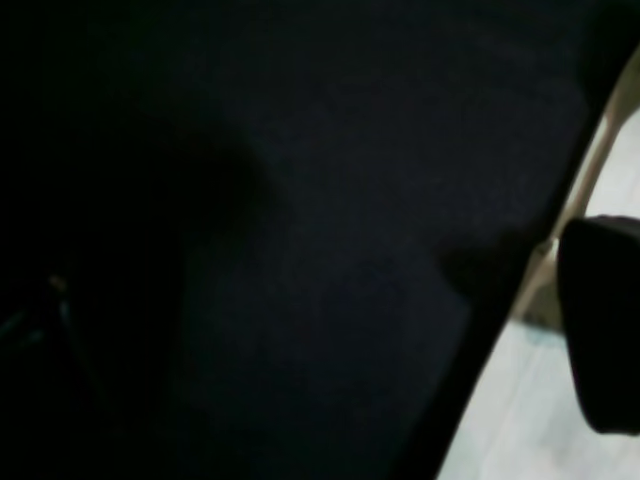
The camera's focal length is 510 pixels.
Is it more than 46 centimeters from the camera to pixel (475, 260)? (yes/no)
no
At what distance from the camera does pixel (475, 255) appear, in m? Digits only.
0.196
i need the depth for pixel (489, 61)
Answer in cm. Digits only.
19.8
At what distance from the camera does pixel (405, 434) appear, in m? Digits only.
0.197
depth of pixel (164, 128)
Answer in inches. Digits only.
8.5
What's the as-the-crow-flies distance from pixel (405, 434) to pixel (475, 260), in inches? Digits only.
2.9
